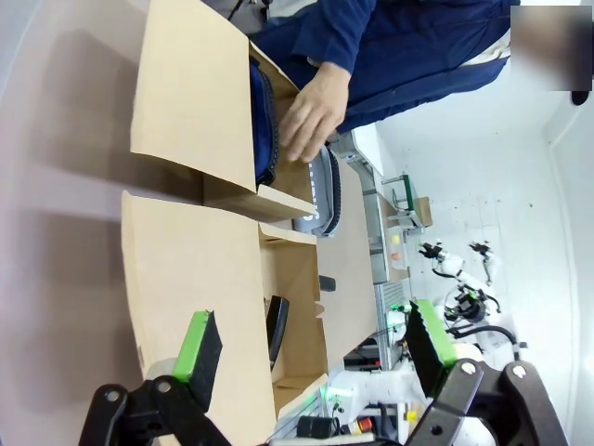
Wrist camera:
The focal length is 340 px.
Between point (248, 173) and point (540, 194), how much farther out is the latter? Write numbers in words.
two hundred fifty-eight centimetres
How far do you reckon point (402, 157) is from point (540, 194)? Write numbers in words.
one hundred sixty-five centimetres
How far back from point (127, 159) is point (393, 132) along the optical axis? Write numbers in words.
two hundred ninety-three centimetres
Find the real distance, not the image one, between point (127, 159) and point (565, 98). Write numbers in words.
three hundred seventy-three centimetres
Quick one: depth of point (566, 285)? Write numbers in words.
two hundred seventy-one centimetres
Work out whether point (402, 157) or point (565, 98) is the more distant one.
point (402, 157)
